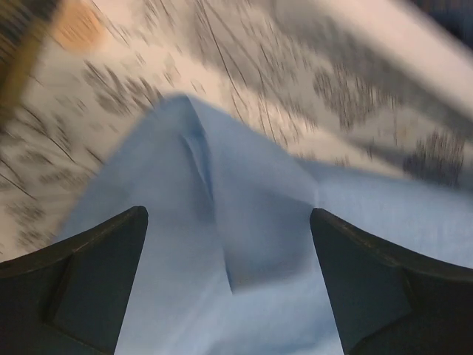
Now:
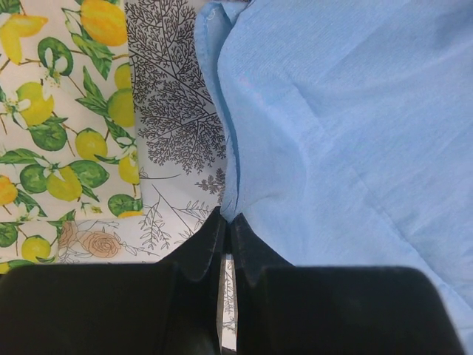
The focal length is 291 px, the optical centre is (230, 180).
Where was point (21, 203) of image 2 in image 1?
out of view
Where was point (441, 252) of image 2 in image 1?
out of view
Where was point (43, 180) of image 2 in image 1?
out of view
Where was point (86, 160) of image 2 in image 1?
out of view
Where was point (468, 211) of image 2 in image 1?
out of view
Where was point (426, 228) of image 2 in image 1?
out of view
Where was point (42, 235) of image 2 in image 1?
out of view
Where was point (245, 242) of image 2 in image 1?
on the gripper
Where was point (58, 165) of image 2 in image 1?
out of view
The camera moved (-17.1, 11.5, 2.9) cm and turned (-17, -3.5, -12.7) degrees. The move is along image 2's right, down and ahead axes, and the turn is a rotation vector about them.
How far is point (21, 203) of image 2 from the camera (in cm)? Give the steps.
Match in image 1: out of view, so can't triangulate
Depth ≈ 18.9 cm
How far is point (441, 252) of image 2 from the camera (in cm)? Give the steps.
Match in image 1: out of view, so can't triangulate
Depth ≈ 26.3 cm
